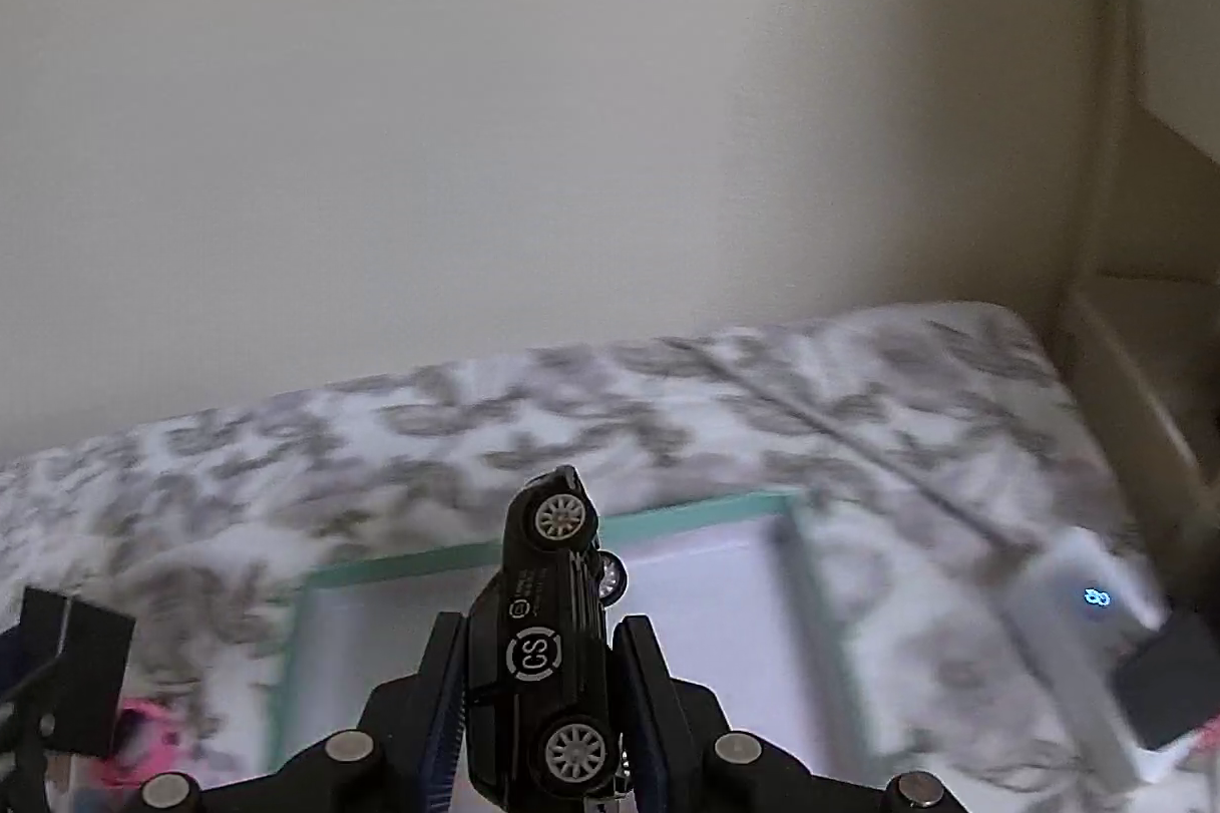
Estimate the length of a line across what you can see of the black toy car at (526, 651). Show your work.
Real size: about 2.3 cm
Edges: (469, 651), (607, 653)
Apparent size = sqrt((607 - 469)^2 + (653 - 651)^2) = 138 px
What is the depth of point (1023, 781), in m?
0.16
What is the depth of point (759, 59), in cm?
26.2
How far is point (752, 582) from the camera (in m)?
0.25
